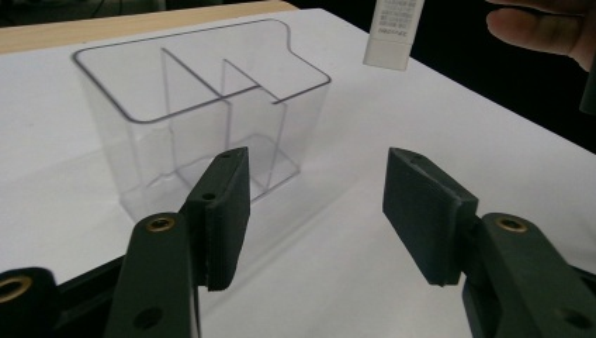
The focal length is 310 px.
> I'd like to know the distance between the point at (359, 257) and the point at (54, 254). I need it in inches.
roughly 7.3 in
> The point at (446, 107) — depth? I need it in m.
roughly 0.397 m
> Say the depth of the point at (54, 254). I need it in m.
roughly 0.171 m
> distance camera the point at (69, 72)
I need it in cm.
roughly 28.0 cm
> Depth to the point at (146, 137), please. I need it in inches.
roughly 4.6 in
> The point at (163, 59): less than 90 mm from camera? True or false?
false
